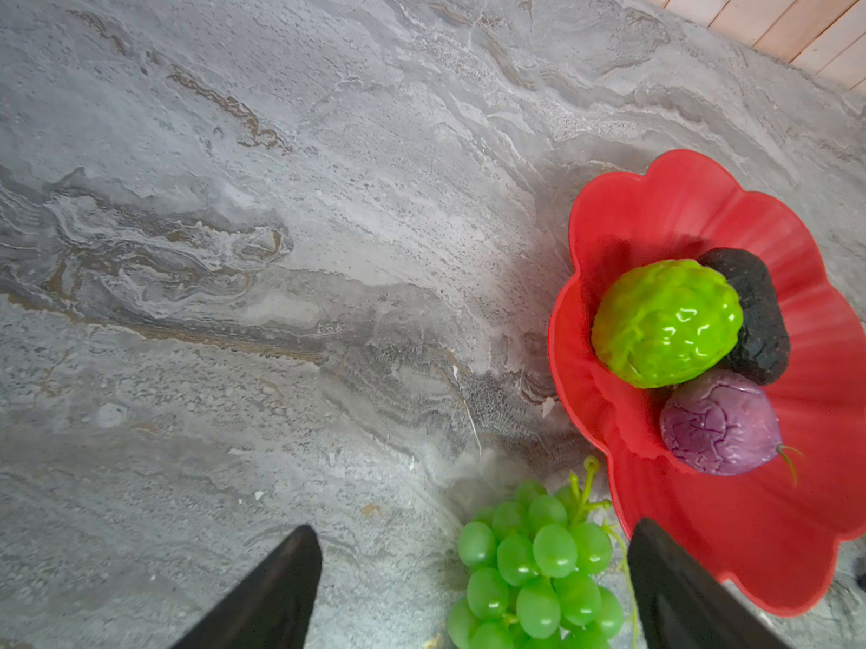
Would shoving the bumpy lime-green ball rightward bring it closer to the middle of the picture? no
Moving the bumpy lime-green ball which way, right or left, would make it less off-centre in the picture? left
